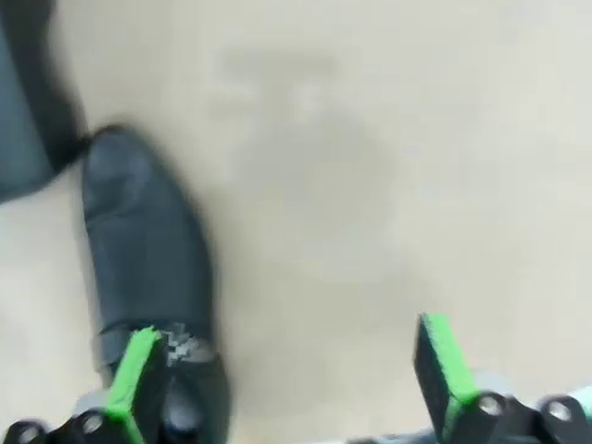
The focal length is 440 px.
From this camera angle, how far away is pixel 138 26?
29.2 cm

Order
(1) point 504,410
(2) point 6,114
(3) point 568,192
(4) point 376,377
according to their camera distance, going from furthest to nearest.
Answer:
(4) point 376,377 > (3) point 568,192 > (2) point 6,114 > (1) point 504,410

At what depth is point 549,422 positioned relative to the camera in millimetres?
78

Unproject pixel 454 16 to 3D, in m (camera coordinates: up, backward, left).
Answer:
(0.151, -0.287, -0.117)

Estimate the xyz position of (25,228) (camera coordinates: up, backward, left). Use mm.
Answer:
(-5, -335, 235)

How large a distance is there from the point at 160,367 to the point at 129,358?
14 millimetres

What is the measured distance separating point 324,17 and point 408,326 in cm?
25.0

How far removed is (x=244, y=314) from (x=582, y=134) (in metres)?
0.318

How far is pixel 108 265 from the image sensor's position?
288 mm

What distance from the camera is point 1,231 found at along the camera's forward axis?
13.23 inches

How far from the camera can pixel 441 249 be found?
1.101 feet

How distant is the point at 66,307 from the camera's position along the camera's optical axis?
1.163 feet

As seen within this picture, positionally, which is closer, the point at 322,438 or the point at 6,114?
the point at 6,114

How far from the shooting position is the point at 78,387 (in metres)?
0.377

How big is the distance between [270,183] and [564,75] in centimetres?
25.2

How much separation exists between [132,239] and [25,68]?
0.141m

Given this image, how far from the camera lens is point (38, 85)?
0.848 ft

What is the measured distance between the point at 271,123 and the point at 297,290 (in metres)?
0.131

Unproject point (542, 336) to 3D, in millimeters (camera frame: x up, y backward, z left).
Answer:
(-104, -356, -229)

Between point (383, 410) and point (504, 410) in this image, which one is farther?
point (383, 410)

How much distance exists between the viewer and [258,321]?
35.3 cm

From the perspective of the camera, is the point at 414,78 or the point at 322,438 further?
the point at 322,438

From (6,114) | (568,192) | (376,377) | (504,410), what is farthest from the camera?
(376,377)
